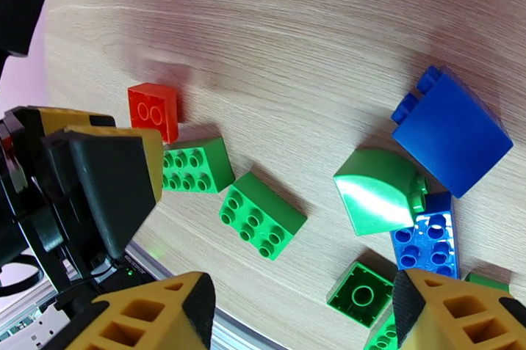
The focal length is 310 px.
Taking the red lego at (151, 101) as reference, does the green lego at (266, 221) lie to the right or left of it in the picture? -> right
If the blue lego at (447, 129) stays put, which way does the green lego at (266, 221) go to reach it, right or left? -> right
In the image, should the red lego at (151, 101) move up or down to reach the green lego at (266, 221)? -> down
When the blue lego at (447, 129) is moved over to the red lego at (151, 101), does it end up farther from the camera or closer to it? -> farther
Can you tell me whether moving the gripper 1.5 inches forward would bring its fingertips beyond the green lego at (266, 221)? True or false? -> False
Down or up in the picture: which way must the blue lego at (447, 129) go to end up at the green lego at (266, 221)? -> down
